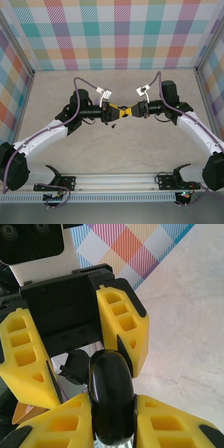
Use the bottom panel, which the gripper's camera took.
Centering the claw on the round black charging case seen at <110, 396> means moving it 0.1 in left and 0.6 in up.
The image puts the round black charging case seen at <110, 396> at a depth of 3.0 in.
